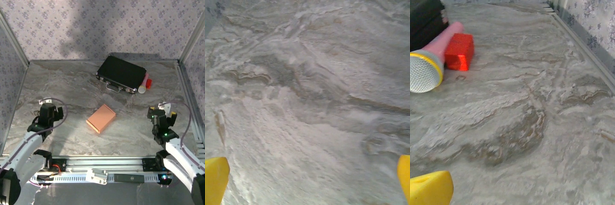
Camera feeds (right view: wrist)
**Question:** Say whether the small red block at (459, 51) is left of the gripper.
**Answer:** Yep

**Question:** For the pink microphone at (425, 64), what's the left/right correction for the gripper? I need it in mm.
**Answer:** 142 mm left

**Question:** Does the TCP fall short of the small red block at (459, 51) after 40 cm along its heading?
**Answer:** Nope

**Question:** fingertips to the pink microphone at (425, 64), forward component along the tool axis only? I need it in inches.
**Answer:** 6.1 in

